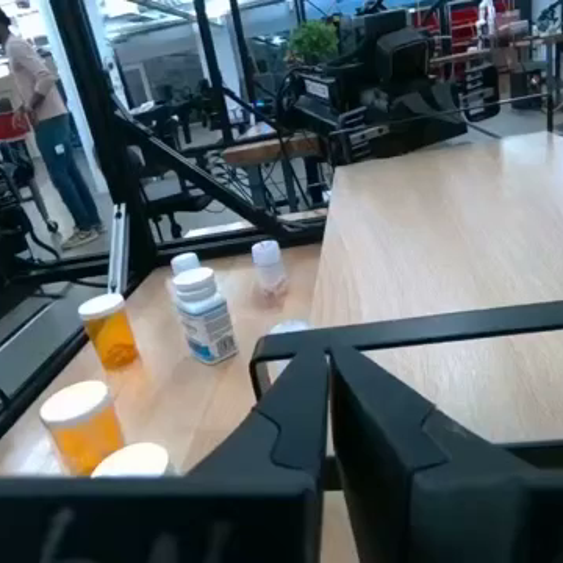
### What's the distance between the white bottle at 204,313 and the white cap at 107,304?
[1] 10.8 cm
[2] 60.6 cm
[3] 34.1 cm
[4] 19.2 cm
1

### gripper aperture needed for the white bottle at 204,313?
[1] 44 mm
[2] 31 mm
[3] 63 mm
1

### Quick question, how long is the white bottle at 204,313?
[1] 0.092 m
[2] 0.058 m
1

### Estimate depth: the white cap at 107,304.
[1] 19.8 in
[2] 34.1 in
1

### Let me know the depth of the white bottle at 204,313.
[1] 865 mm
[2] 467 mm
2

